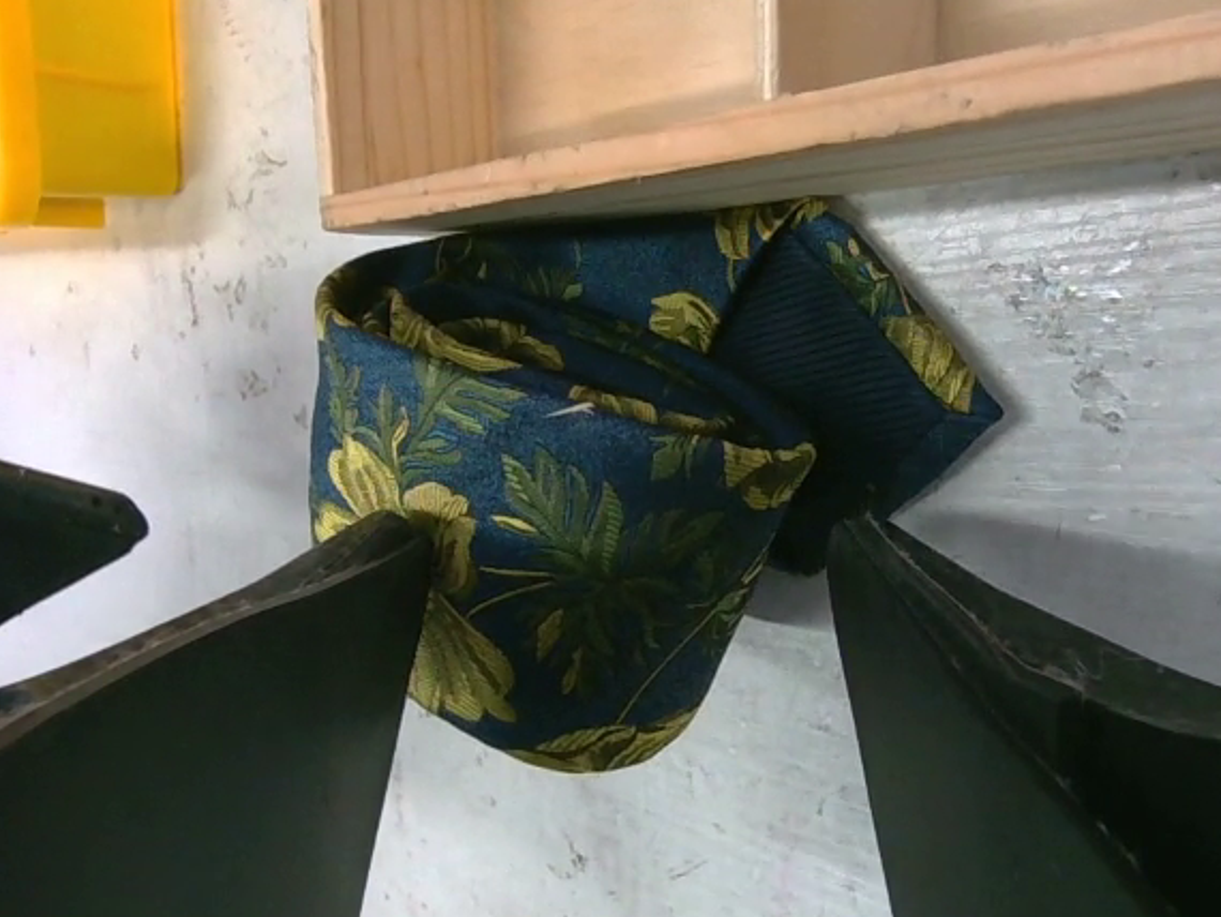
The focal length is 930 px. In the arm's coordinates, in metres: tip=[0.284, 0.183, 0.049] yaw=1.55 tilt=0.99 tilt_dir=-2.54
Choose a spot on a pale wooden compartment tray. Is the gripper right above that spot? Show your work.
Pale wooden compartment tray: at (596, 58)
Where the gripper would land: (625, 530)
Offset right in the picture ≈ -0.046 m
Offset up in the picture ≈ 0.087 m
Picture right, in the arm's axes = (cos(yaw), sin(yaw)) = (cos(1.55), sin(1.55)) = (0.021, 1.000)
Picture up, in the arm's axes = (-sin(yaw), cos(yaw)) = (-1.000, 0.021)
Move = offset right × picture right + offset up × picture up = -0.046 × (0.021, 1.000) + 0.087 × (-1.000, 0.021) = (-0.088, -0.044) m
New position = tip + move = (0.284, 0.183) + (-0.088, -0.044) = (0.196, 0.139) m
Length of the move = √((-0.088)² + (-0.044)²) = 0.098 m
Lined up (within 0.02 m)? 0.098 ≥ 0.02, so no
